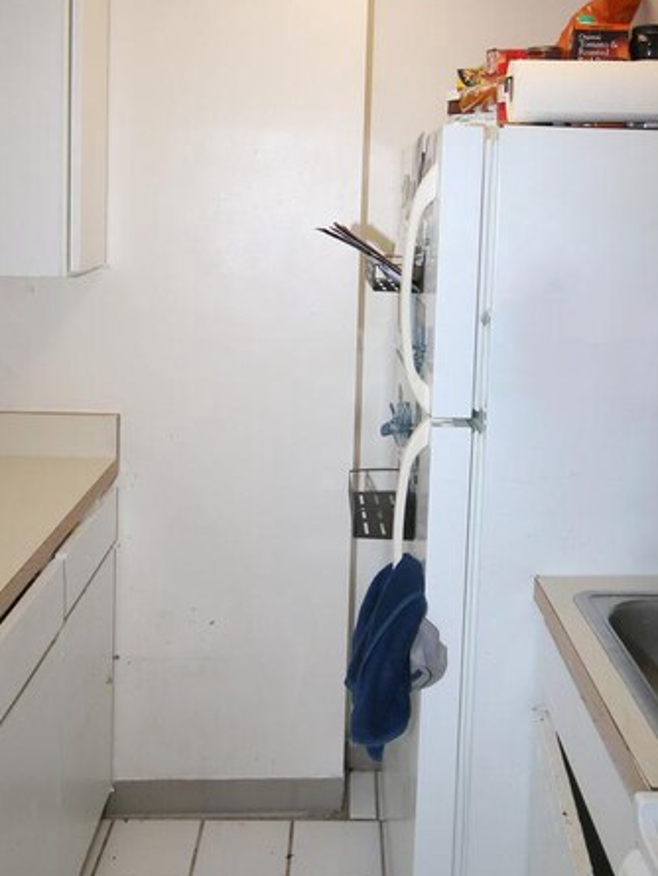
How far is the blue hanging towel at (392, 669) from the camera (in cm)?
188.0
